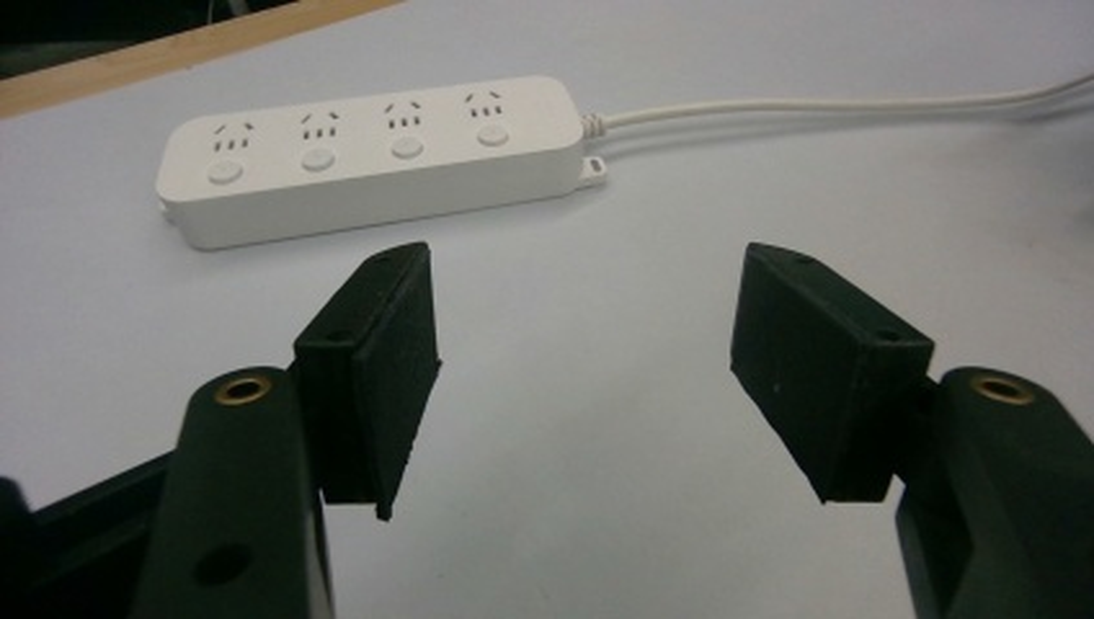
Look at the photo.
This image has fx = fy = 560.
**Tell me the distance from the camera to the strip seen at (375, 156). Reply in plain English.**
That's 26.7 centimetres.

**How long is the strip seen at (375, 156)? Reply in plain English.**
It's 20.1 centimetres long.

